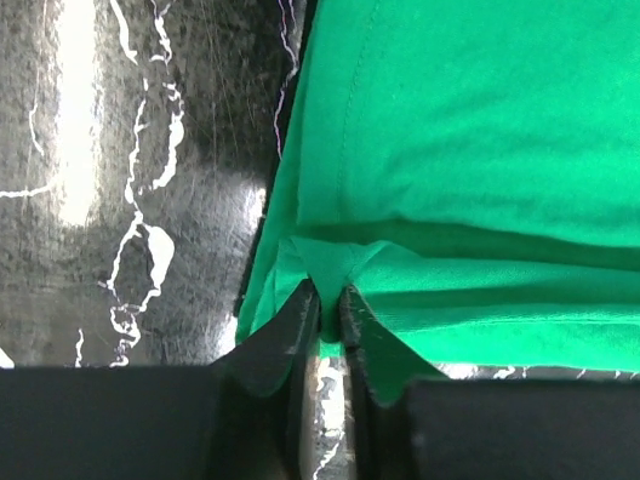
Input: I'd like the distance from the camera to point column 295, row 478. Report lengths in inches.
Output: 3.3 inches
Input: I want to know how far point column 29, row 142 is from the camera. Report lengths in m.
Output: 0.141 meters
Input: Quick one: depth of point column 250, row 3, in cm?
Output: 12.9 centimeters
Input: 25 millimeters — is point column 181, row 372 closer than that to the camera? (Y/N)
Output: N
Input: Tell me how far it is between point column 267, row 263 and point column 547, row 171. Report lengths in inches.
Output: 4.1 inches
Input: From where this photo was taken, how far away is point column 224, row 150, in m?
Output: 0.153 meters
